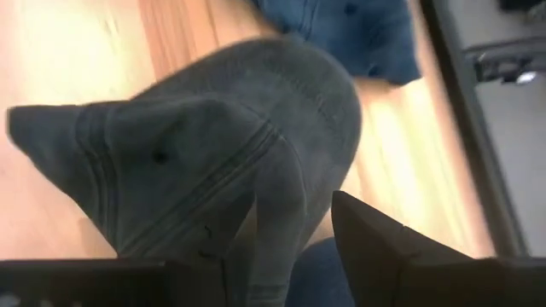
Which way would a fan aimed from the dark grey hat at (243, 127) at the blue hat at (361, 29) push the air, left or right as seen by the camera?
right
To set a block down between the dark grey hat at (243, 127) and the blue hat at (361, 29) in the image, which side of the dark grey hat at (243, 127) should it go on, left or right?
right
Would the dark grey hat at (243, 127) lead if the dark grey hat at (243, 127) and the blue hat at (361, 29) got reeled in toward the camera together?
yes
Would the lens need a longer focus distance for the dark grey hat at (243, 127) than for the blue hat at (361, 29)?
no
